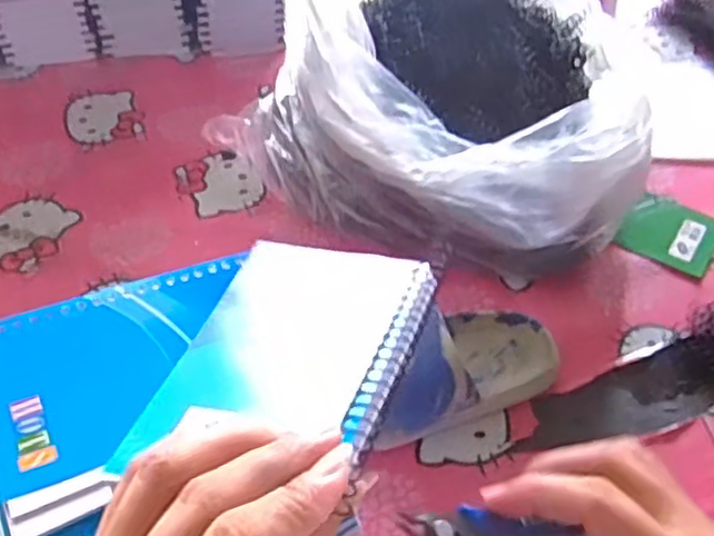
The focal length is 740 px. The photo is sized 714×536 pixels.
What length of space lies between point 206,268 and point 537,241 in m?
0.320

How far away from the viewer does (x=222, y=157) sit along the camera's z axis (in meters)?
0.696

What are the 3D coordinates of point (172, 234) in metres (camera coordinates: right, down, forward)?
(-0.156, -0.029, 0.628)

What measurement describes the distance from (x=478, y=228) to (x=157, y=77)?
16.20 inches

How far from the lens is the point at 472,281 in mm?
598

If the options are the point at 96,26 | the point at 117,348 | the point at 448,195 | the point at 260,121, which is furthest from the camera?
the point at 96,26

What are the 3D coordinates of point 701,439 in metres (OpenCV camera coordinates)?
(0.240, 0.120, 0.516)

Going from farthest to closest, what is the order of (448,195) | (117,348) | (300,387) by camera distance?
(448,195), (117,348), (300,387)

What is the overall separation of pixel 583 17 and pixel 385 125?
0.920ft

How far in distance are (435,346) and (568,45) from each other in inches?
13.07

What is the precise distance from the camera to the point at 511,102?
0.589 metres

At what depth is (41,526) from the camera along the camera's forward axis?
0.848 ft

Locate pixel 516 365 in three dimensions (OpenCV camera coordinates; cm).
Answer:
(11.6, 7.1, 53.9)

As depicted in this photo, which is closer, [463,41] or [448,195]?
[448,195]

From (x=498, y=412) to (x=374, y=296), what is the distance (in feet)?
0.848

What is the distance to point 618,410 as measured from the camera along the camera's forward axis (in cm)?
52.7

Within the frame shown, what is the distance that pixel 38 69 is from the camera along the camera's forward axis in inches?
30.85

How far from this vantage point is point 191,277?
328 millimetres

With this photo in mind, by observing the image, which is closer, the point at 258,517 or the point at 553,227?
the point at 258,517

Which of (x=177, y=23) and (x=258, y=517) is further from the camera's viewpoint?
(x=177, y=23)

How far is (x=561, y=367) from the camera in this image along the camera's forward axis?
21.22 inches

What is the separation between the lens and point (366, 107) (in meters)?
0.530

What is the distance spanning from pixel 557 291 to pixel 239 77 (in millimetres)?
401
